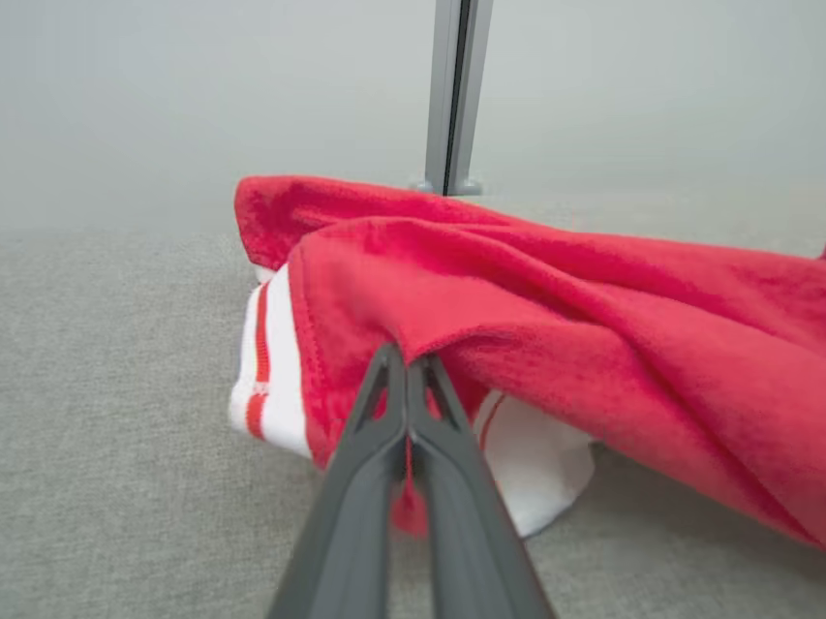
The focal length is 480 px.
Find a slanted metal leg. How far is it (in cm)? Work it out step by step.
Location: (449, 139)
Edge pixels: (432, 71), (481, 75)
Size in the image = √((481 - 432)² + (75 - 71)²) = 49 px
True size ≈ 6.4 cm
Depth = focal length · true size / size in the image = 480 · 6.4 / 49 = 62.7 cm
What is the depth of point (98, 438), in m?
0.17
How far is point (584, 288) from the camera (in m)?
0.14
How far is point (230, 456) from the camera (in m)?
0.17
